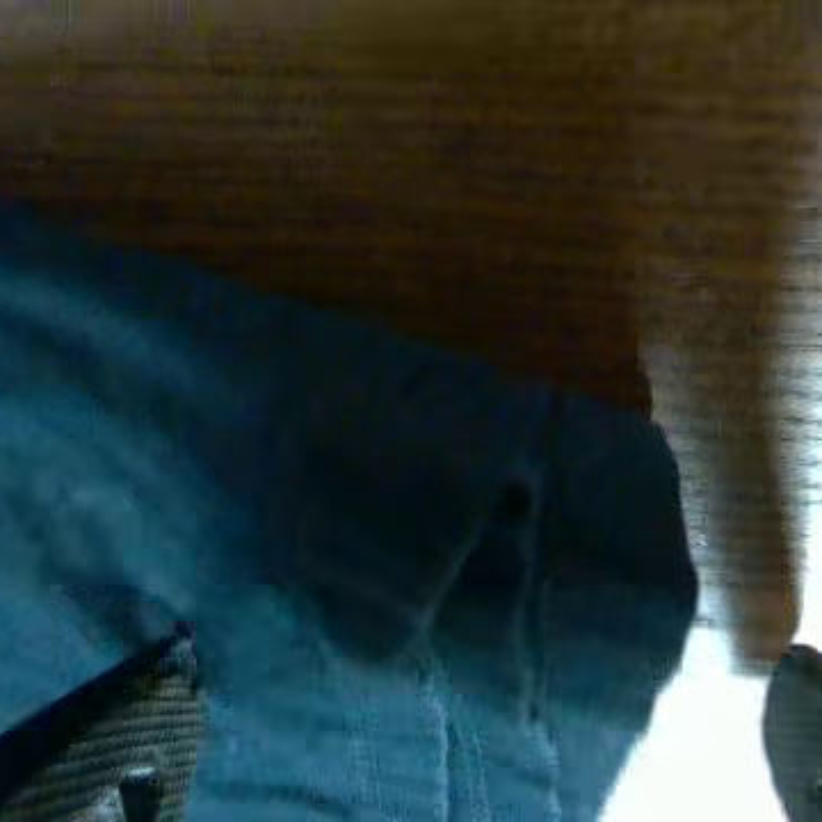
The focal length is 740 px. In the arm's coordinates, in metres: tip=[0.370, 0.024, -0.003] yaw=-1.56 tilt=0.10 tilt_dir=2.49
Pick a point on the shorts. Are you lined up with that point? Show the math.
Shorts: pixel (172, 460)
Spot straight below the gripper: (480, 680)
Offset right in the picture ≈ -0.034 m
Offset up in the picture ≈ 0.031 m
Picture right, in the arm's axes = (cos(yaw), sin(yaw)) = (cos(-1.56), sin(-1.56)) = (0.011, -1.000)
Picture up, in the arm's axes = (-sin(yaw), cos(yaw)) = (1.000, 0.011)
Move = offset right · picture right + offset up · picture up = -0.034 · (0.011, -1.000) + 0.031 · (1.000, 0.011) = (0.031, 0.034) m
Goal = tip + move = (0.370, 0.024) + (0.031, 0.034) = (0.401, 0.058) m
Distance to move = √(0.031² + 0.034²) = 0.046 m
Lined up (within 0.02 m)? 0.046 ≥ 0.02, so no
